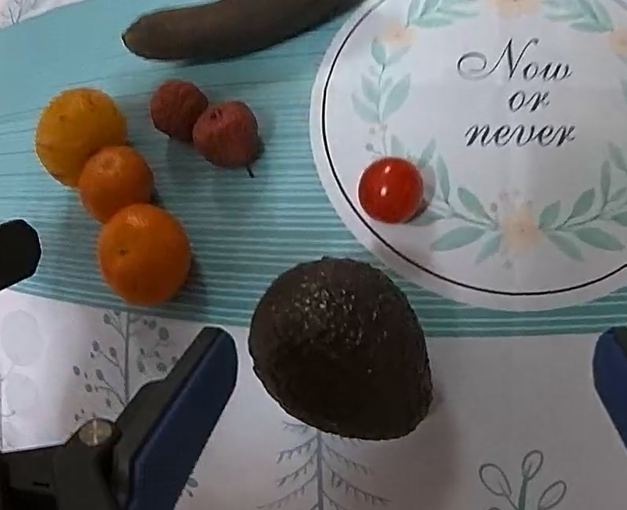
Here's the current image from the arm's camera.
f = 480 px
Seen from the camera, the spot at pixel x=235, y=262 lies at a depth of 221 mm.
The spot at pixel x=192, y=248 appears at a camera distance of 229 mm.
The actual distance between the spot at pixel x=203, y=98 and the spot at pixel x=192, y=248 is close to 74 mm.
From the lens, the spot at pixel x=526, y=250 is about 186 mm away.
